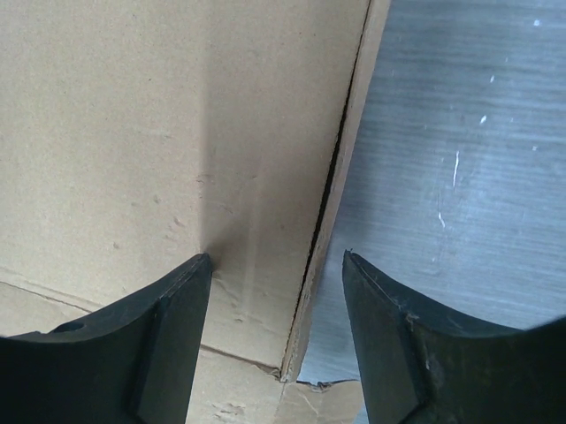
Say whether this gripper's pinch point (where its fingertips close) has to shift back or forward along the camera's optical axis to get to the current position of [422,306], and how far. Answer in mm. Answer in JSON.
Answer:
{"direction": "back", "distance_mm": 64}

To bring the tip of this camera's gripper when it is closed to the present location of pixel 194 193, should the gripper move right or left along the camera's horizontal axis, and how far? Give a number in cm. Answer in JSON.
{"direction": "left", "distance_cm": 3.9}

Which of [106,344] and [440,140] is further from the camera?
[440,140]

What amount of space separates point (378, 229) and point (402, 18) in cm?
10.1

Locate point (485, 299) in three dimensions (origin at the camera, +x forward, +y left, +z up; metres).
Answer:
(0.184, -0.111, -0.044)

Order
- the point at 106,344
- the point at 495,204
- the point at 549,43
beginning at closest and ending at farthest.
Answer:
the point at 106,344, the point at 549,43, the point at 495,204

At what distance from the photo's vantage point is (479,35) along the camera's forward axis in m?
0.149

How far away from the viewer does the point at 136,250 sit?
18.8cm

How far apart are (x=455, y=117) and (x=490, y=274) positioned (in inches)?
3.28

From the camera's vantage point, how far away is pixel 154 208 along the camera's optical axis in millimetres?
178

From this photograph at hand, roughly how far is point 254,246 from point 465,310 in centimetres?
12.1

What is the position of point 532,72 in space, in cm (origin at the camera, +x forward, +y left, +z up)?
(14.9, -11.0, 6.2)

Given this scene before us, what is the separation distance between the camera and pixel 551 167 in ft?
0.519

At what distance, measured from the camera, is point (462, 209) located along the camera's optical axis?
173mm

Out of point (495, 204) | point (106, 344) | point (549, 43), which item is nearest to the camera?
point (106, 344)

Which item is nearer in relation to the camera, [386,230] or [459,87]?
[459,87]

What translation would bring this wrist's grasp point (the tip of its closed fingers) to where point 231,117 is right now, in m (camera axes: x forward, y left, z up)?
(0.007, 0.019, 0.062)

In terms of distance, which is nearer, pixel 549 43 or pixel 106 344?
pixel 106 344

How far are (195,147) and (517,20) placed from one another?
149 mm

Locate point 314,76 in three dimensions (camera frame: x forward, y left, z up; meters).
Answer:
(0.146, -0.015, 0.059)

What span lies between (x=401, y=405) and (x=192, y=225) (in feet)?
0.419

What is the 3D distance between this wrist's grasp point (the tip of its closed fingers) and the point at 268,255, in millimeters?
27

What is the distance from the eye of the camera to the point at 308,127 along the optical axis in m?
0.153

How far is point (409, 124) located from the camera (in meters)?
0.166

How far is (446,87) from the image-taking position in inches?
6.21

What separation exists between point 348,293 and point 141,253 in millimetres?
114

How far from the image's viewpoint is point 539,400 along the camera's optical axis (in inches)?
1.63
